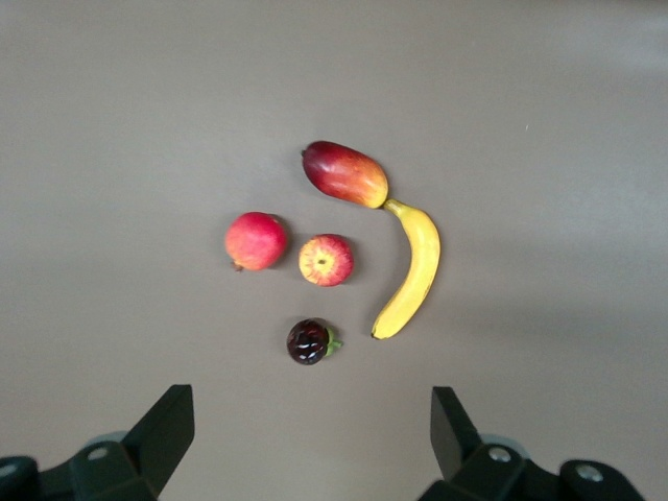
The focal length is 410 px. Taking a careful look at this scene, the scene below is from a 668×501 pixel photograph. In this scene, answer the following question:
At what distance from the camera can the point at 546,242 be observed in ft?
1.76

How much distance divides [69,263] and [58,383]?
204 millimetres

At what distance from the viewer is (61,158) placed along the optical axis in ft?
2.01

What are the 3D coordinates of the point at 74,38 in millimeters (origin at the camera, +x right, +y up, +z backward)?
(-385, 318, -588)

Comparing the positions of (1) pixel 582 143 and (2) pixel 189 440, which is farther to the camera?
(1) pixel 582 143

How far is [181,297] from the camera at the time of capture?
2.019 ft

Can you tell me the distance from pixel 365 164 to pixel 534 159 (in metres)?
0.22

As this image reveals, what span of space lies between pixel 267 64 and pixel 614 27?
44.3 centimetres

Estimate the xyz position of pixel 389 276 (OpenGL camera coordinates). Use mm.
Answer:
(74, -30, -570)

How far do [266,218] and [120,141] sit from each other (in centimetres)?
26.7

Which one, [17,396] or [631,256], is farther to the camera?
[17,396]

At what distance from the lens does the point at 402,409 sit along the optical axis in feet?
1.94

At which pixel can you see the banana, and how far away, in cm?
(416, 266), 52.8 cm

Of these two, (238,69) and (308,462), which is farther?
(308,462)

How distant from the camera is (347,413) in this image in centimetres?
60.2

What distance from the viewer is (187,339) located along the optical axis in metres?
0.62

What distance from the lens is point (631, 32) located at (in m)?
0.49

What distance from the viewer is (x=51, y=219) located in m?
0.63
